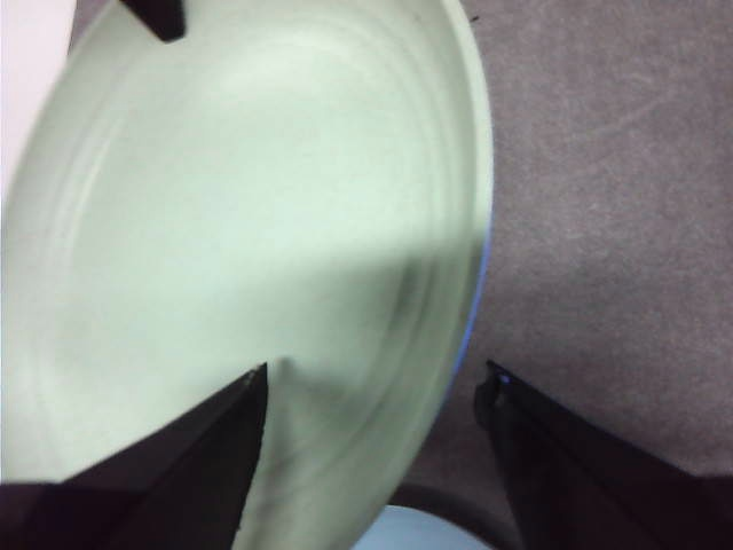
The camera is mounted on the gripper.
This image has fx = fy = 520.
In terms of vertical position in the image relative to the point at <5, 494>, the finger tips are further up.
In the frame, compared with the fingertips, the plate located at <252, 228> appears higher.
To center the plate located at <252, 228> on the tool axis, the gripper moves 39mm left and 28mm up.
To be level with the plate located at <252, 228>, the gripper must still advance 46mm.
